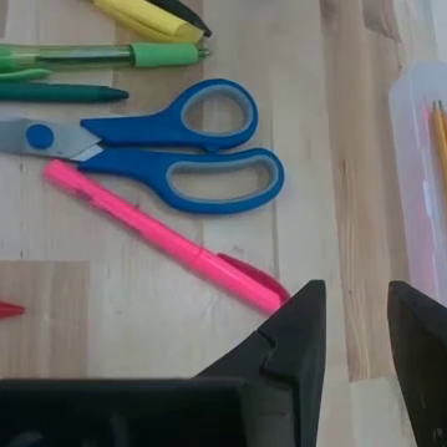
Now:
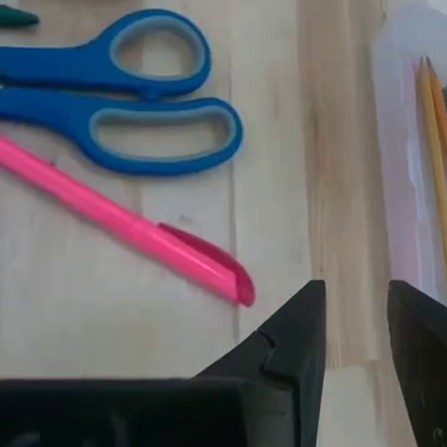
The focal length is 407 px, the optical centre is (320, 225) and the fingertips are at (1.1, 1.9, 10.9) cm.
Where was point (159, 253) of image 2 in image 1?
[218, 278]
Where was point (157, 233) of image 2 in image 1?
[215, 261]
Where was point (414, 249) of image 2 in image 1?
[431, 273]
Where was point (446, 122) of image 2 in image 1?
out of view
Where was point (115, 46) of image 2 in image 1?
[184, 112]
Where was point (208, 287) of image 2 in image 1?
[255, 306]
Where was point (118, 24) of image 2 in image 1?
[186, 93]
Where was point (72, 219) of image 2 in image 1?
[152, 251]
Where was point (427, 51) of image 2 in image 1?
[439, 96]
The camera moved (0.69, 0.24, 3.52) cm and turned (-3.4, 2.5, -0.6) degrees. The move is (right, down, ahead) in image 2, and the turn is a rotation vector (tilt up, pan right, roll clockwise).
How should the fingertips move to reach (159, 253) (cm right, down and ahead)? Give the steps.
In image 1: (218, 278)
Lens distortion: small
With the camera's turn undone = (218, 278) rotated by (3.4, -2.5, 0.6) degrees = (199, 253)
Parallax in x = 199 − 159 = 40 px
Pixels from centre = 199 − 320 = -121 px
Depth = (focal length × move right − pixels from centre × move ahead) / parallax = (407 × 0.69 − (-121) × 3.52) / 40 = (280.83 − (-425.92)) / 40 = 706.75 / 40 = 17.7 cm
Right of the camera = (x − centre x) × depth / focal length = (159 − 320) × 17.7 / 407 = -7.0 cm
Down from the camera = (y − centre y) × depth / focal length = (253 − 225) × 17.7 / 407 = 1.2 cm
Offset = (right, down, depth) − fingertips = (-7.0, 1.2, 17.7) − (1.1, 1.9, 10.9) = (-8.1, -0.7, 6.8) cm
Is that point where the fingertips would close? no
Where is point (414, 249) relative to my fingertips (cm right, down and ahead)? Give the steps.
In image 1: (431, 273)
Lens distortion: small
With the camera's turn undone = (431, 273) rotated by (3.4, -2.5, 0.6) degrees = (411, 249)
Parallax in x = 411 − 414 = -3 px, too small to triangulate
Depth by eye ≈ 22.9 cm
Right of the camera = (x − centre x) × depth / focal length = (414 − 320) × 22.9 / 407 = 5.3 cm
Down from the camera = (y − centre y) × depth / focal length = (249 − 225) × 22.9 / 407 = 1.4 cm
Offset = (right, down, depth) − fingertips = (5.3, 1.4, 22.9) − (1.1, 1.9, 10.9) = (4.2, -0.5, 12.0) cm
Is that point where the fingertips would close? no
